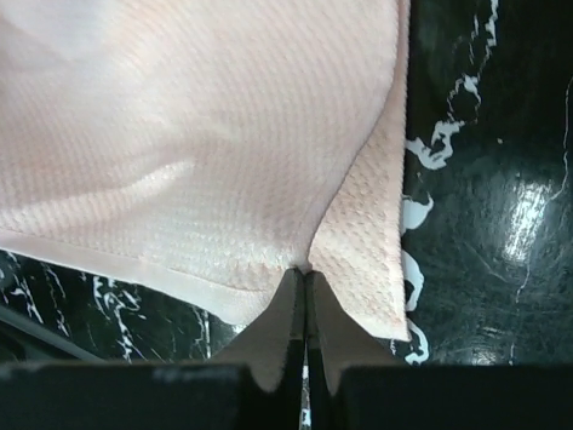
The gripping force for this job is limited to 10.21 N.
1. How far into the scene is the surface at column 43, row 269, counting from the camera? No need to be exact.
The depth is 39 cm.
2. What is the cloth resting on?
The cloth is lying on a dark, shiny surface with white marble-like veins.
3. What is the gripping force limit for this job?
10.21 N
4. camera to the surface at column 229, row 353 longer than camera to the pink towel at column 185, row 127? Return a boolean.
False
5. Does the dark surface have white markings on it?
Yes, it has white vein-like markings.
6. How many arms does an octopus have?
Eight arms
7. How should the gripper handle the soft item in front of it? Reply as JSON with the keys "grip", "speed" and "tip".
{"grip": "gentle pinch on an edge or corner", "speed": "slow", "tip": "lift smoothly so it does not slip or bunch up"}
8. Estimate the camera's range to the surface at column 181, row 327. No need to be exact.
Approximately 33 cm.
